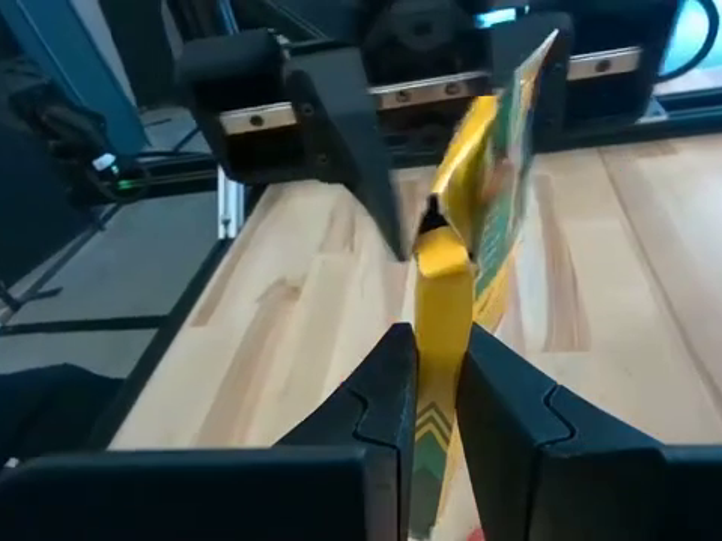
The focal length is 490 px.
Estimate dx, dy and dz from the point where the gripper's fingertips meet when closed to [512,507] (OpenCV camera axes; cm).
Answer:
(0.3, 1.6, -3.9)

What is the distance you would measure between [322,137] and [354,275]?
0.23 m

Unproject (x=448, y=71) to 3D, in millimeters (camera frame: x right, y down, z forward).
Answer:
(35, -78, 190)

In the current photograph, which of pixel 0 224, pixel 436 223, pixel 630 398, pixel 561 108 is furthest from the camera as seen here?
pixel 0 224

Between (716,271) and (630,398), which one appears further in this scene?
(716,271)

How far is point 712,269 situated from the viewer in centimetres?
32.6

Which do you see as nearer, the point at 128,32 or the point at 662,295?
the point at 662,295

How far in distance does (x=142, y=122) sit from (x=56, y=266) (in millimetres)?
1672

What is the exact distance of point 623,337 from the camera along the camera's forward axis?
30.1 centimetres

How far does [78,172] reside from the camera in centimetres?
62.1

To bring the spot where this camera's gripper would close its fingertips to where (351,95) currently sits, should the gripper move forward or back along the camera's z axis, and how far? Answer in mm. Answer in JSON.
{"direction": "forward", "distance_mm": 59}

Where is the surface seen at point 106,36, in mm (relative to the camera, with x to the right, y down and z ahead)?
(-1655, -1527, 3297)

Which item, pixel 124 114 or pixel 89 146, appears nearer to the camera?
pixel 89 146

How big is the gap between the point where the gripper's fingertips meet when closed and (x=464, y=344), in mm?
18

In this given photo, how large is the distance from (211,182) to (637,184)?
0.47 metres

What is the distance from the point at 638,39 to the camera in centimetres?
17.7

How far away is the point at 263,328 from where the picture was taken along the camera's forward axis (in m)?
0.39

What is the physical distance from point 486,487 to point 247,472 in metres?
0.06

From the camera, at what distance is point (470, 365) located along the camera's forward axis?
0.09 m

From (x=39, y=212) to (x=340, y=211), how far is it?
7.462 ft

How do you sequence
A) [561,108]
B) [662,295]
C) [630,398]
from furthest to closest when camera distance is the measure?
[662,295] > [630,398] > [561,108]

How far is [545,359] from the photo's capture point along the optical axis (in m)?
0.30

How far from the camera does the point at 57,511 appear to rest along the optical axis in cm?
3.6

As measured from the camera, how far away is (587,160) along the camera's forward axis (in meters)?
0.47

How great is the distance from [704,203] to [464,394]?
15.81 inches

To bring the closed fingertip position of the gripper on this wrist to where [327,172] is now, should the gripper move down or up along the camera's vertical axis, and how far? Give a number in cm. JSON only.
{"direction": "up", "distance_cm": 5.9}

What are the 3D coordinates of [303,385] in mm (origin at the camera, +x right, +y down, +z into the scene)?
(-38, 77, 333)
